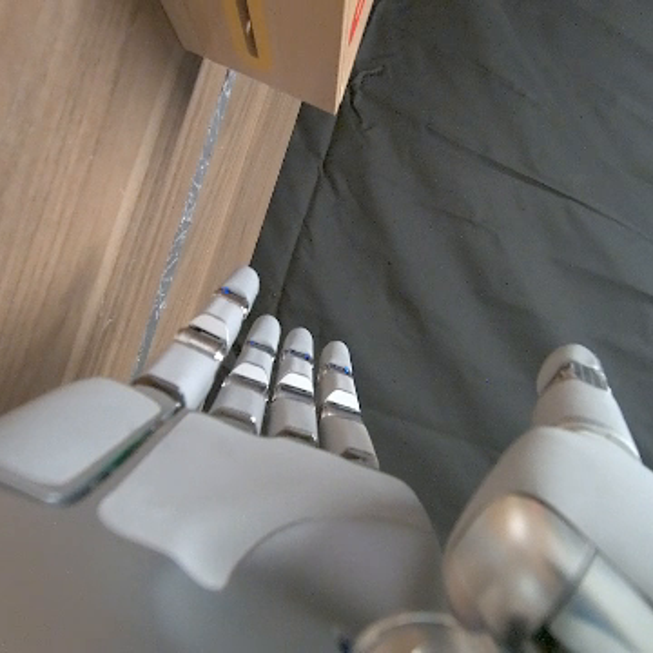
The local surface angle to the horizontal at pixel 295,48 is 88°.
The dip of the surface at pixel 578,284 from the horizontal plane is 89°.
